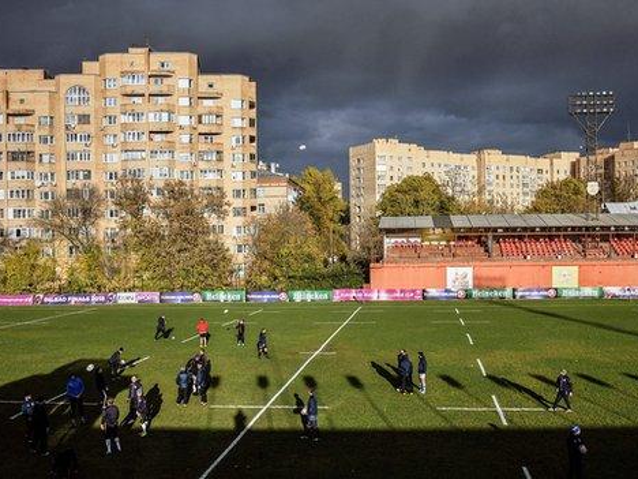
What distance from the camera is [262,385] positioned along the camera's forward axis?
29576 millimetres

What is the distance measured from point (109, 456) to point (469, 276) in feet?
177

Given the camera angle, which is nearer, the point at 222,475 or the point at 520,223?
the point at 222,475

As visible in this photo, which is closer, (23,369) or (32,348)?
(23,369)

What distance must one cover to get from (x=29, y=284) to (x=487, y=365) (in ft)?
220

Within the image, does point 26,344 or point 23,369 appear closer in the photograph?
point 23,369

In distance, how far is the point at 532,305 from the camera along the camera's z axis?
58.9 meters

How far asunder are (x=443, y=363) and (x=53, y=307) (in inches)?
1951

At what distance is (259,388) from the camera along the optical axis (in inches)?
1145

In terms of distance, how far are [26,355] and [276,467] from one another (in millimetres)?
25965

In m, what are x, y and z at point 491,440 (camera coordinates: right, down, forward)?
(5.82, 6.76, 20.86)

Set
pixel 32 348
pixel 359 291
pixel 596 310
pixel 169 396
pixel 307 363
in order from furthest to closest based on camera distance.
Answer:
pixel 359 291 → pixel 596 310 → pixel 32 348 → pixel 307 363 → pixel 169 396

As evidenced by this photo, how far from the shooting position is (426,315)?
172 ft

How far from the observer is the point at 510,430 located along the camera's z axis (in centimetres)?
2178

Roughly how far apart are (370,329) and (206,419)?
2306cm

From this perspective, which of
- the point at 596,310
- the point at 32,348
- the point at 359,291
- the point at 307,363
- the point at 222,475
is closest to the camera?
the point at 222,475

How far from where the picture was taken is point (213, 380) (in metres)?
30.9

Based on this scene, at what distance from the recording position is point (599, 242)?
2904 inches

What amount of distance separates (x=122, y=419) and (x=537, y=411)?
53.1ft

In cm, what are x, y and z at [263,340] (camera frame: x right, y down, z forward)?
(-316, 580, 3620)

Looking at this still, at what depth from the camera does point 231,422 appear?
2390 centimetres

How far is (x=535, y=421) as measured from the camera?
22.7 metres

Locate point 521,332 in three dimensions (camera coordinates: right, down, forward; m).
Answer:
(13.92, 6.38, 42.41)
